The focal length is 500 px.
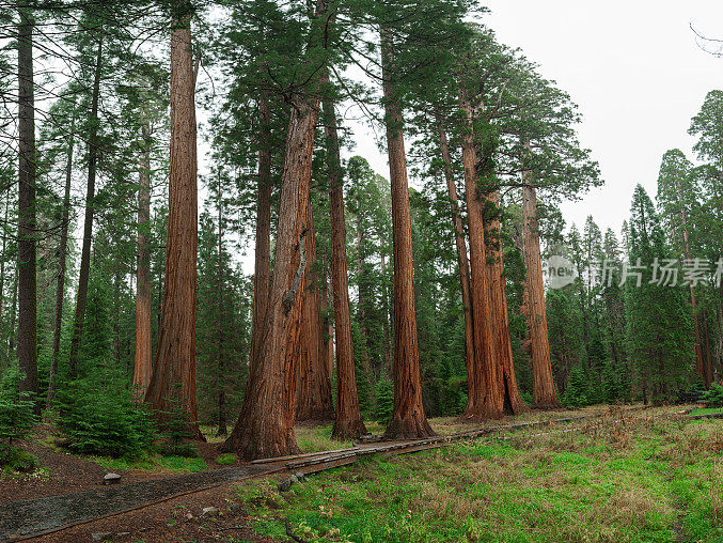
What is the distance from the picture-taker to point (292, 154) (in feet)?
35.1

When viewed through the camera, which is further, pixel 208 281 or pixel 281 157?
pixel 208 281

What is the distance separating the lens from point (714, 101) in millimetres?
27166

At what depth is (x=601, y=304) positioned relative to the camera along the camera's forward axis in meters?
50.1

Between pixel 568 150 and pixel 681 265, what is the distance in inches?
684

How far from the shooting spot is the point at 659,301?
26.2 meters

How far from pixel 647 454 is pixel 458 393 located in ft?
62.6

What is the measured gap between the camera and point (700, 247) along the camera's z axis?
35159 millimetres

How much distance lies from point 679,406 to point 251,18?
23.5m

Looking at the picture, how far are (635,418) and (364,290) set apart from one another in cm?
1646

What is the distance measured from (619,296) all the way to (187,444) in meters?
46.9

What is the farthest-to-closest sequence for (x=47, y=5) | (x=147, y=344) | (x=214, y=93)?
(x=147, y=344) > (x=214, y=93) > (x=47, y=5)

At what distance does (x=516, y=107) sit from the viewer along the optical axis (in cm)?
2164

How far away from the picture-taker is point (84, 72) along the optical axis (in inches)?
217

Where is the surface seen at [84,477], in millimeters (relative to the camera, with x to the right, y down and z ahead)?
(-4002, 2972, 7241)

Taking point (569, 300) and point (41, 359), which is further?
point (569, 300)

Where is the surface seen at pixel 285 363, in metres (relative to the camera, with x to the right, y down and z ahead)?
(-1.47, 1.78, 9.72)

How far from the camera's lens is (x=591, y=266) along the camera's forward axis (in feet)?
173

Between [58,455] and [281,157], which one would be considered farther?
[281,157]

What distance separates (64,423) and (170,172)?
5.50 m

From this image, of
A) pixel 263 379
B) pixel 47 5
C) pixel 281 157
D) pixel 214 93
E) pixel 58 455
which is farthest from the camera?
pixel 281 157

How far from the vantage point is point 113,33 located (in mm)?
5258

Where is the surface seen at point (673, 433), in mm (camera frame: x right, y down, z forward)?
(8132, 4222, 13255)
